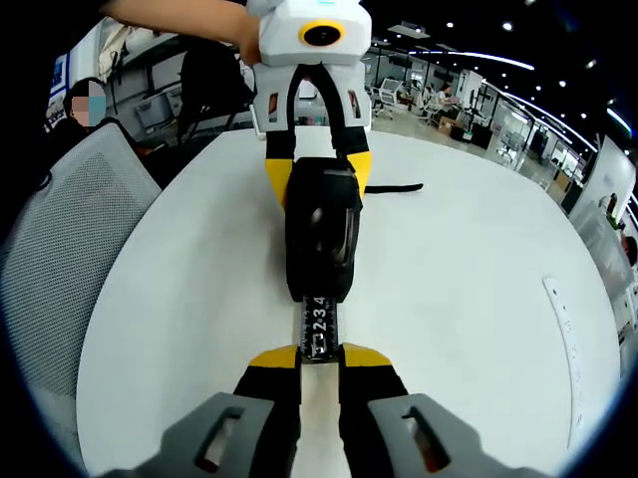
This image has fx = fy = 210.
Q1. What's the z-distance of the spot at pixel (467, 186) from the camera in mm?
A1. 308

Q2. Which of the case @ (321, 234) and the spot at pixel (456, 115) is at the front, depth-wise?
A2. case @ (321, 234)

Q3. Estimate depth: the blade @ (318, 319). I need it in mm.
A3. 129

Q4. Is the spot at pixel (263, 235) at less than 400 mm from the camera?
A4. Yep.

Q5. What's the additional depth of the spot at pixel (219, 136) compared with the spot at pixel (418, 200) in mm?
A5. 147

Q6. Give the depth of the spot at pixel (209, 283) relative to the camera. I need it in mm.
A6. 159

